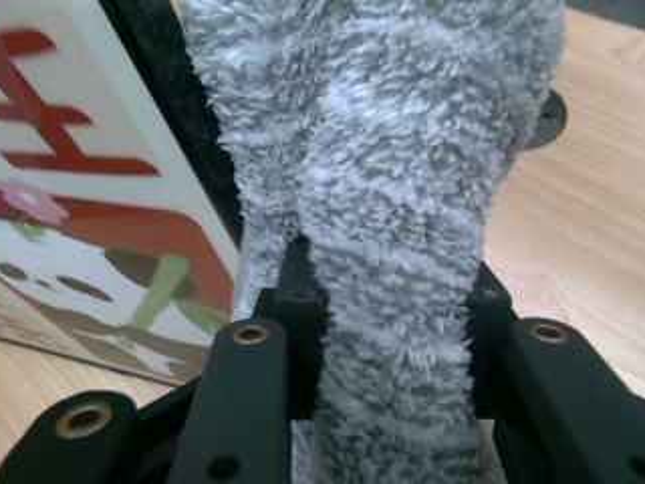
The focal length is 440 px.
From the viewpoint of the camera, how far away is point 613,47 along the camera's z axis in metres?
0.27

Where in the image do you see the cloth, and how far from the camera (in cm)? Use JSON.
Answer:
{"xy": [385, 172], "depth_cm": 7.5}

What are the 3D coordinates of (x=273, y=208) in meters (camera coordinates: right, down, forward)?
(-0.010, -0.007, 0.092)

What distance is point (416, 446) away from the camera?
75 millimetres

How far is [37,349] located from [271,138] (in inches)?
12.53

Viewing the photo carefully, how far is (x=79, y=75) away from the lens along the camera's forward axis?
93mm

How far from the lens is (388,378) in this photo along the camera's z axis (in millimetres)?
75

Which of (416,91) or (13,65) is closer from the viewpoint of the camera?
(416,91)

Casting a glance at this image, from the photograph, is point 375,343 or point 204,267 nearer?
point 375,343

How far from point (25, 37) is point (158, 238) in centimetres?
6.4

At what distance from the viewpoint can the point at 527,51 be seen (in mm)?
72

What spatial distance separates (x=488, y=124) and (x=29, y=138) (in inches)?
4.39

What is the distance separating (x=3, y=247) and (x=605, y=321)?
10.93 inches

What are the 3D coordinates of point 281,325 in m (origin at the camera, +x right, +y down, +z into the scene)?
(-0.007, 0.014, 0.075)

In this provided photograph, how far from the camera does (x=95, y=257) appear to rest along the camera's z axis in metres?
0.16

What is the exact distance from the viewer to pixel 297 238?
0.09 metres

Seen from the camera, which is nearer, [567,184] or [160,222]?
[160,222]

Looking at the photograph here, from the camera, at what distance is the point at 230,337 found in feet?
0.24
